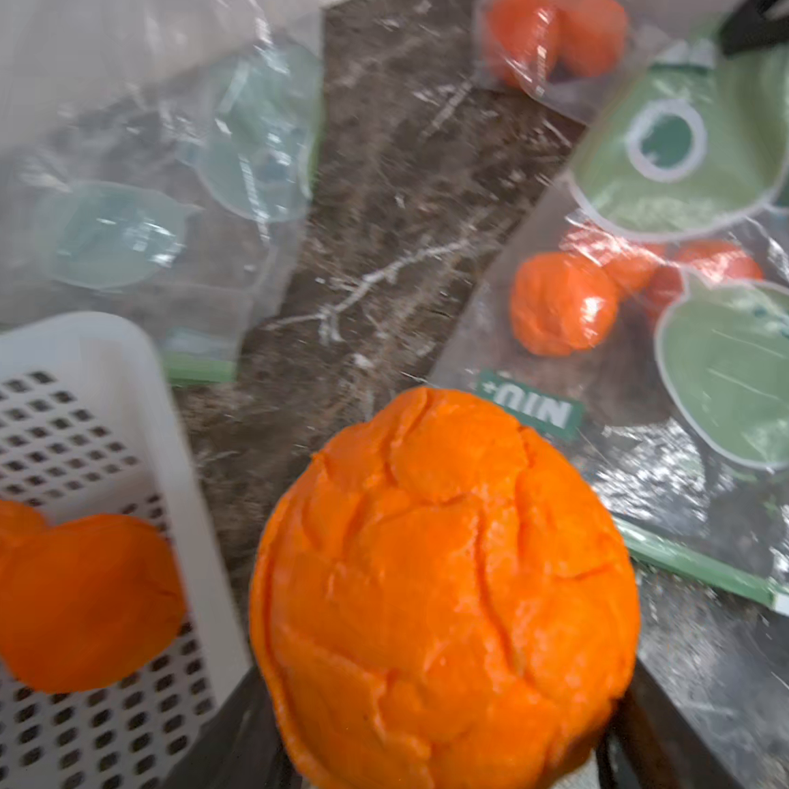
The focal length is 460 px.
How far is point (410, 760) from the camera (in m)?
0.062
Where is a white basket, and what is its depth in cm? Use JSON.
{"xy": [7, 344], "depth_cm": 20.2}
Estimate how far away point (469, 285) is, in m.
0.362
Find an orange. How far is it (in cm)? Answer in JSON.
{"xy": [447, 591], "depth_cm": 6.6}
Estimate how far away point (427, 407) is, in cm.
8.5
